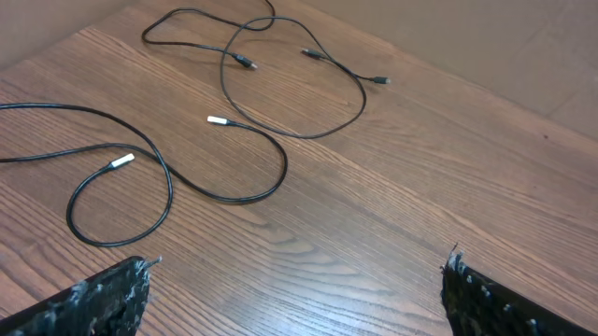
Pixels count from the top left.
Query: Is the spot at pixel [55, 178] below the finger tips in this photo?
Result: No.
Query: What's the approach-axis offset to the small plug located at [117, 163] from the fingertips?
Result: About 28.5 centimetres, forward only.
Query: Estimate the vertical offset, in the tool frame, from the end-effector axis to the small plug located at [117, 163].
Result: Shift 9.5 centimetres down.
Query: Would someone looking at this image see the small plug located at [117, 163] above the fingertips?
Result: Yes.
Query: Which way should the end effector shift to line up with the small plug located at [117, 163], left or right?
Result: I'd say left.
